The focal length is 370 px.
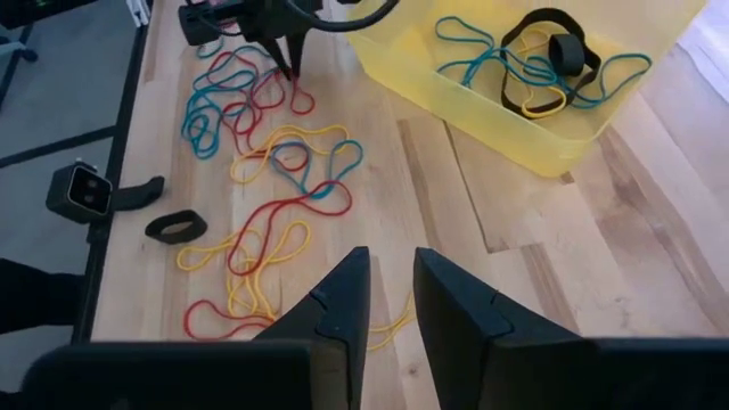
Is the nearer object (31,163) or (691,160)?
(691,160)

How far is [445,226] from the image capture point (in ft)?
1.04

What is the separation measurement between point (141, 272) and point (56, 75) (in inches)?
93.37

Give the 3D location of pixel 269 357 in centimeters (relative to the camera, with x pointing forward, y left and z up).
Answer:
(3.4, 0.9, -1.4)

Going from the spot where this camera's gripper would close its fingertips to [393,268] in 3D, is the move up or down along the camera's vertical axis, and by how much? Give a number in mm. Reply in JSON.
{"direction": "down", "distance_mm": 36}

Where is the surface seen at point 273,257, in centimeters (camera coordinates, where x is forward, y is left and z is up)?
(33.5, 8.1, -5.0)

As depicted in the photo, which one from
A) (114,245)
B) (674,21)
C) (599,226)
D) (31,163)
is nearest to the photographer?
(599,226)

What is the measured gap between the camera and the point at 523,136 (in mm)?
288

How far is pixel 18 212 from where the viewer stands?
63.33 inches

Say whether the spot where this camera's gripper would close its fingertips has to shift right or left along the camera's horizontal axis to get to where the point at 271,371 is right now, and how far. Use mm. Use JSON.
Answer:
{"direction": "left", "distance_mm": 19}

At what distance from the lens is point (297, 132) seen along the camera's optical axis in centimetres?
39.4

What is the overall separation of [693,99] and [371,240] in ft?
1.01

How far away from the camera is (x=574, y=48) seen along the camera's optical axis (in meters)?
0.34

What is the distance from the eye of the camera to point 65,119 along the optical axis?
1.84 meters

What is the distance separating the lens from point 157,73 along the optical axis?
0.49m

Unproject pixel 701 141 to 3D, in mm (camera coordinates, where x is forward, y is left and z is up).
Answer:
(304, -279, 50)

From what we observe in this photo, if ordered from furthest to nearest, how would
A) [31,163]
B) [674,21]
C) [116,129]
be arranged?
1. [31,163]
2. [116,129]
3. [674,21]

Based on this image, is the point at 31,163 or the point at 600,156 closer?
the point at 600,156

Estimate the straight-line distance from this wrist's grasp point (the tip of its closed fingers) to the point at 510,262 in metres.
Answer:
0.21

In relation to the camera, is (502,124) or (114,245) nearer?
(502,124)

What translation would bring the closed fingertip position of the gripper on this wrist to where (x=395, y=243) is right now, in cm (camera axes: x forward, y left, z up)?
(20.9, -1.7, -1.6)

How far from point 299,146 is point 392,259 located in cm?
15.8

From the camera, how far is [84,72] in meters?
1.99

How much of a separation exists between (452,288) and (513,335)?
1.9 cm

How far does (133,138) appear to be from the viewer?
44.3 cm

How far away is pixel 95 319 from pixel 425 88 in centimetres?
37.5

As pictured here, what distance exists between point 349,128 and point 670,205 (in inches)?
11.16
